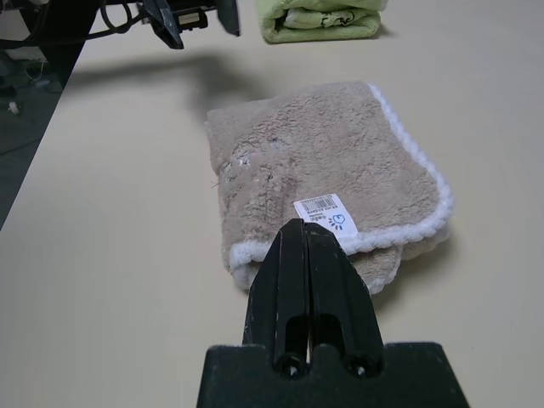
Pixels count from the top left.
(1) How far does the spot at (215, 80) lie from the point of view of this shot? [millimetres]
Solution: Estimated at 402 mm.
(2) The spot at (324, 112) — depth? [millimetres]
Solution: I'd estimate 247 mm.
(3) If I'm looking through this camera, how far away is the spot at (66, 195)? [millimetres]
Solution: Depth: 266 mm.
(4) Depth to the spot at (195, 252), please. [millimetres]
Solution: About 223 mm from the camera.
(5) How far is the spot at (324, 112) away from the spot at (215, 80)? [millimetres]
Solution: ~204 mm
(6) Could you estimate how far the spot at (498, 195) is from the camera? [millimetres]
Solution: Somewhere near 251 mm.
